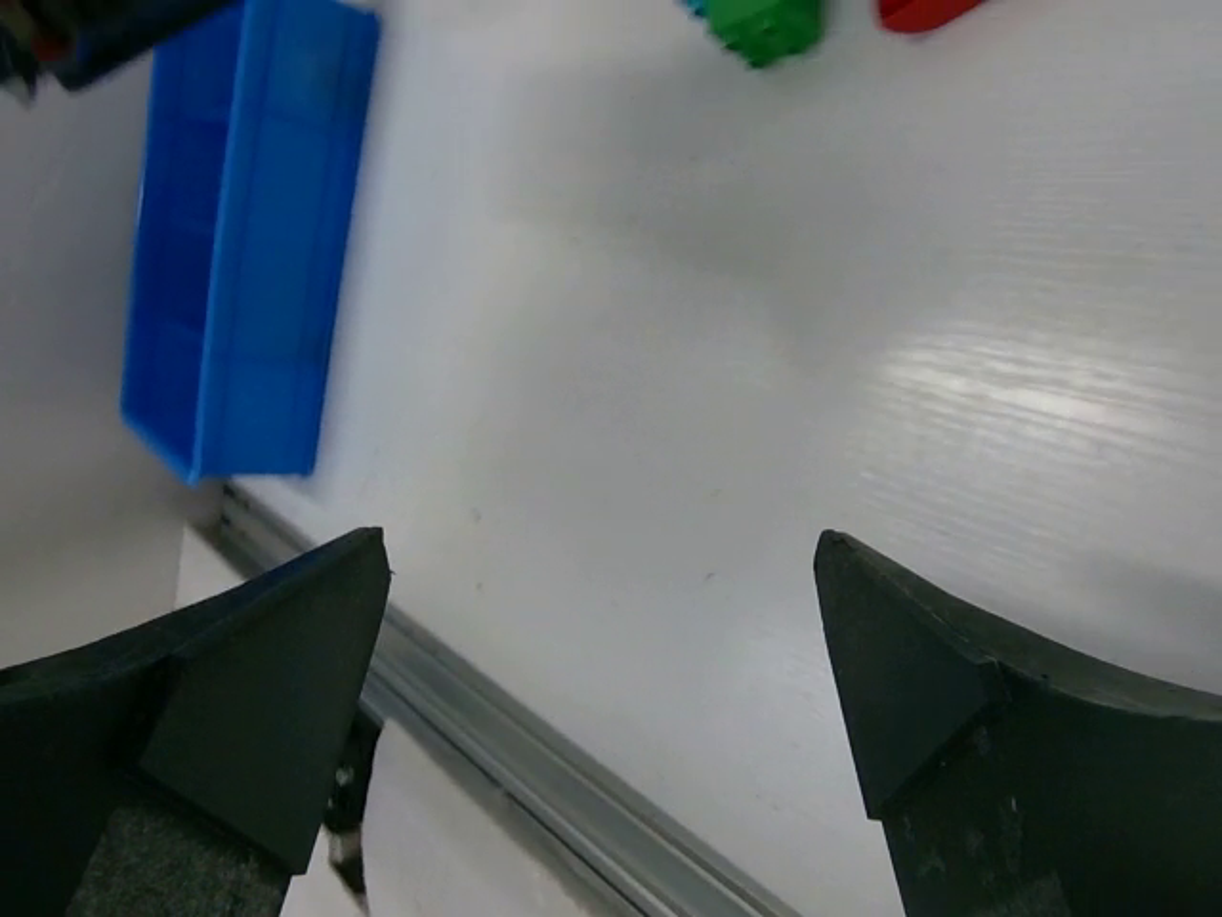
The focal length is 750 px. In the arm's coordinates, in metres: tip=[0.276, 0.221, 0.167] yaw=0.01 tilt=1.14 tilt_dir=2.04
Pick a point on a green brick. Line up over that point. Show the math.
Green brick: pixel (760, 29)
Where the gripper would land: (915, 536)
Gap right in the picture ≈ -0.038 m
Gap up in the picture ≈ 0.183 m
Picture right, in the arm's axes = (cos(yaw), sin(yaw)) = (cos(0.01), sin(0.01)) = (1.000, 0.010)
Picture up, in the arm's axes = (-sin(yaw), cos(yaw)) = (-0.010, 1.000)
Move = gap right × picture right + gap up × picture up = -0.038 × (1.000, 0.010) + 0.183 × (-0.010, 1.000) = (-0.040, 0.183) m
Goal = tip + move = (0.276, 0.221) + (-0.040, 0.183) = (0.236, 0.404) m
Distance to move = √((-0.040)² + 0.183²) = 0.187 m
Lined up already (within 0.02 m)? 0.187 ≥ 0.02, so no
